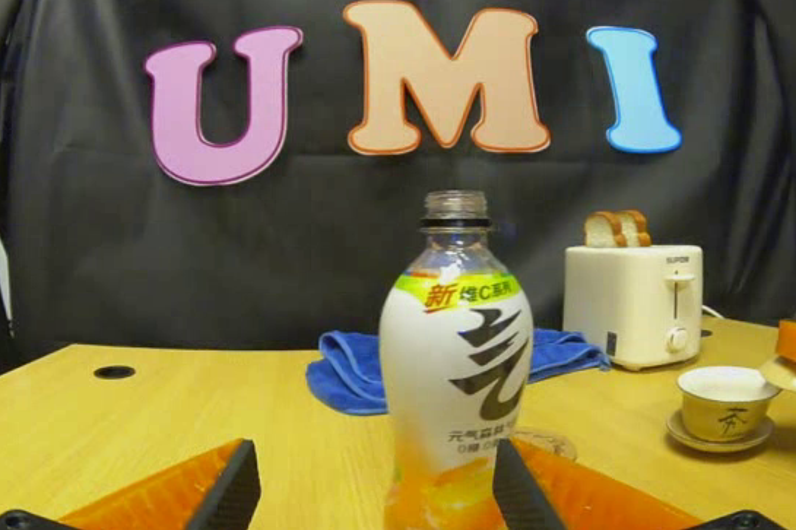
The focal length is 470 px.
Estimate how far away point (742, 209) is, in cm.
83.6
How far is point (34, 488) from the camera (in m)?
0.22
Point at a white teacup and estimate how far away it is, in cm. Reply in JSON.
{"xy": [728, 393], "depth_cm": 27.3}
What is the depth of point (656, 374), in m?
0.50
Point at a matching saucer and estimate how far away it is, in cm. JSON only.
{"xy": [676, 429], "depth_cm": 29.7}
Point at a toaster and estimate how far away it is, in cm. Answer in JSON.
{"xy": [631, 283], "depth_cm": 53.8}
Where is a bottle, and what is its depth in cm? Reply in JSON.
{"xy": [456, 313], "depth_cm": 16.6}
